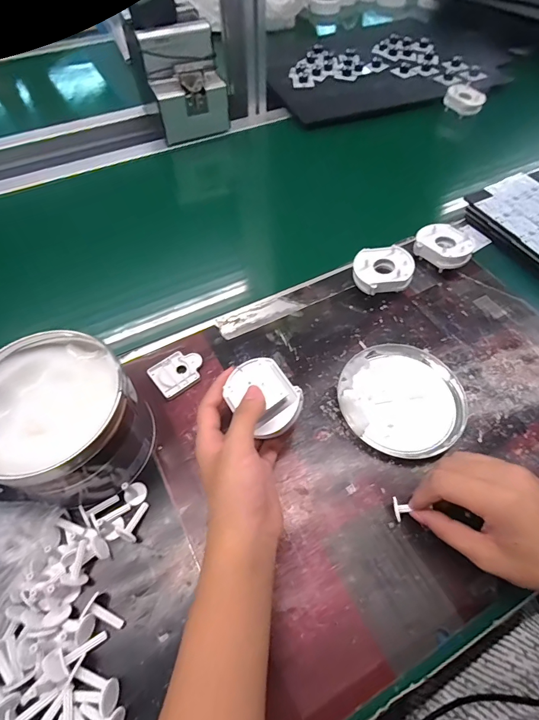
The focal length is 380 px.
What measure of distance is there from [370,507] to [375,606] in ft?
0.250

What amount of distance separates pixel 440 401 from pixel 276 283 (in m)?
0.762

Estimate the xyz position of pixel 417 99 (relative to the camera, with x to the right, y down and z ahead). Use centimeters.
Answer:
(28.9, -50.8, 74.2)

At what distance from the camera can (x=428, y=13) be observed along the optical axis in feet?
3.858

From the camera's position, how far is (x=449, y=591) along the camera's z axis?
315mm

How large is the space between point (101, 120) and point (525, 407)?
2.920 feet

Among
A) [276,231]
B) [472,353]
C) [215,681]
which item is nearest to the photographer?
[215,681]

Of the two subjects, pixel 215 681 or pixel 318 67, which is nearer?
pixel 215 681

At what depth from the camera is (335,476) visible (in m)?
0.364

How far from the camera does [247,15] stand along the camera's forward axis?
25.48 inches

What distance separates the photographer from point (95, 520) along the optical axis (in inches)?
13.09

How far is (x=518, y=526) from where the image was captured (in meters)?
0.269

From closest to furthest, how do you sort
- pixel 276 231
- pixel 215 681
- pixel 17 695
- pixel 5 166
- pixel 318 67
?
pixel 215 681 → pixel 17 695 → pixel 5 166 → pixel 318 67 → pixel 276 231

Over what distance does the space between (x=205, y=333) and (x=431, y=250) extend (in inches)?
12.02

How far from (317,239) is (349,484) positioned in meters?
0.812

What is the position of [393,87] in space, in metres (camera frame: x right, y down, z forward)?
(0.255, -0.560, 0.780)

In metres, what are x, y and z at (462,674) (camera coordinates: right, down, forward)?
(0.227, 0.368, 0.445)

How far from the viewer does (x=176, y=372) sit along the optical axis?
0.416m

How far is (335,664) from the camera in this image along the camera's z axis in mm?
291

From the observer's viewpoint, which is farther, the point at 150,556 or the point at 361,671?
the point at 150,556

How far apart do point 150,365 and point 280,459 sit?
7.03 inches

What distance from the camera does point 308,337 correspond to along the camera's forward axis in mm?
451
